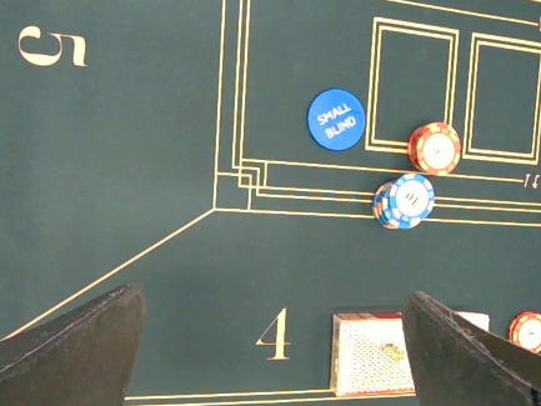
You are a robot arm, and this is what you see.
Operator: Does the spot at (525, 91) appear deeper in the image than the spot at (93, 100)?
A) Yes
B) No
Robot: A
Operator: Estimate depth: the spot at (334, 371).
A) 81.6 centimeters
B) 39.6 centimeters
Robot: B
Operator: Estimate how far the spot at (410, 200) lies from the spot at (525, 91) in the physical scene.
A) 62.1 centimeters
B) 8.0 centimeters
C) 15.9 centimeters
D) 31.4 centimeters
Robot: C
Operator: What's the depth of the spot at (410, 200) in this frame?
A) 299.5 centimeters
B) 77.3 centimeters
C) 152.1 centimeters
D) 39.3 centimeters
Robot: D
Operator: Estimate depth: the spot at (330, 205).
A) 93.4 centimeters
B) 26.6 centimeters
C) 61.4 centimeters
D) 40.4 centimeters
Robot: D
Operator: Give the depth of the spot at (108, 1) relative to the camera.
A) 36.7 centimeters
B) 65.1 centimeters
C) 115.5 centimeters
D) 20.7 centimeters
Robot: A
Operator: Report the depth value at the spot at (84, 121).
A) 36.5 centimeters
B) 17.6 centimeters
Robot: A
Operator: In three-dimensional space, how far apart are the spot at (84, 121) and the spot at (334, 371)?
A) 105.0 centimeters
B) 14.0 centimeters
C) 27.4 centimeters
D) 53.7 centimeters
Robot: C
